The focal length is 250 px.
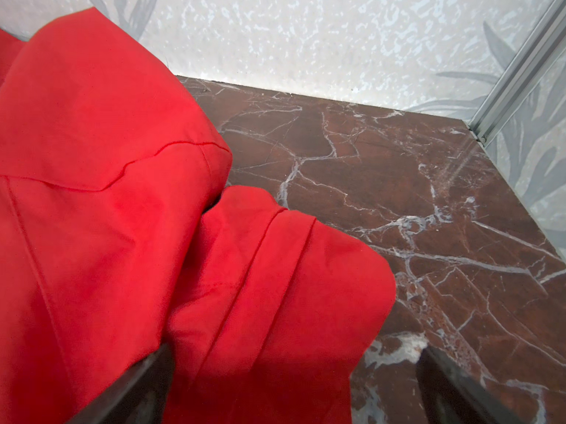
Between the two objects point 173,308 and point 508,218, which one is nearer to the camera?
point 173,308

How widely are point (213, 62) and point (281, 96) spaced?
0.414 feet

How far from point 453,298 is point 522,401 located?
0.219 ft

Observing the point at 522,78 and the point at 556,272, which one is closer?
the point at 556,272

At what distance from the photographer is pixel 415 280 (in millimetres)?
200

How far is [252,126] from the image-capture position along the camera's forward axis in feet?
1.02

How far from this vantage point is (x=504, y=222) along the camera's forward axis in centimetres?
25.3

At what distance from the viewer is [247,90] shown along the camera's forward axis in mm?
369

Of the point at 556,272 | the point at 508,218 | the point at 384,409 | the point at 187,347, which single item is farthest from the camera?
the point at 508,218

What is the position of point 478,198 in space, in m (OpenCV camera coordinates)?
(0.223, -0.014, 0.274)

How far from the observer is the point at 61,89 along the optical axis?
16.2 cm

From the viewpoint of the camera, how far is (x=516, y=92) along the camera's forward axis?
358mm

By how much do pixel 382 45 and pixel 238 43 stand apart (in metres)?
0.21

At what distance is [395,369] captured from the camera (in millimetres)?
157

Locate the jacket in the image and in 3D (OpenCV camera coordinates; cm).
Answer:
[100, 221], at (-9.8, 0.5, 13.7)

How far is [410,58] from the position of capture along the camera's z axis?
0.37 metres

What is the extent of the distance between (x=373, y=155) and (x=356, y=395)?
240 millimetres

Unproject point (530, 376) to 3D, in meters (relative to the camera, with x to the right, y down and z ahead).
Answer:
(0.170, 0.105, 0.162)
